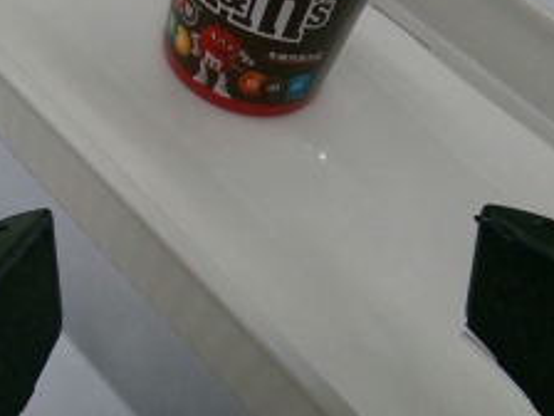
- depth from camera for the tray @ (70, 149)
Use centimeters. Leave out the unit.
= 12.4
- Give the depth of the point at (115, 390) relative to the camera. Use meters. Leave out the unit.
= 0.137
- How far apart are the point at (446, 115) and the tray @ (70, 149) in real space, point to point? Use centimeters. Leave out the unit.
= 17.0
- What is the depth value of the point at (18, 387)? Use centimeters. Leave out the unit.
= 7.4
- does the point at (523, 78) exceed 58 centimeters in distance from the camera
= No.
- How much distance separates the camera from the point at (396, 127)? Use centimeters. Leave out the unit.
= 22.6
